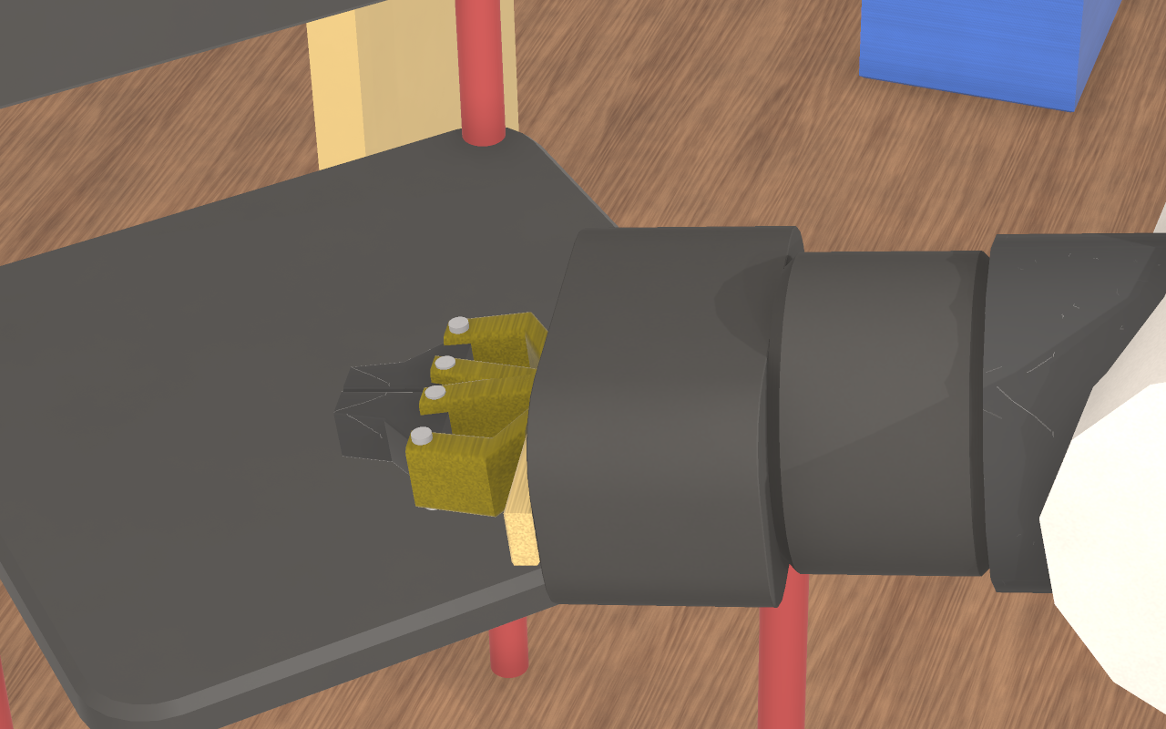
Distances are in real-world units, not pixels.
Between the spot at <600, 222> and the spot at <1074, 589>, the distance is 130 cm.
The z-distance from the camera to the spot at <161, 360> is 182 cm.
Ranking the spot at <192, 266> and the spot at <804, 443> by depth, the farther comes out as the spot at <192, 266>.
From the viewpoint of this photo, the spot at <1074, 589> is 64 cm away.
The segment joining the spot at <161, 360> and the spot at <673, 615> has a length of 62 cm.
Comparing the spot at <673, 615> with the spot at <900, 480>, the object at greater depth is the spot at <673, 615>.
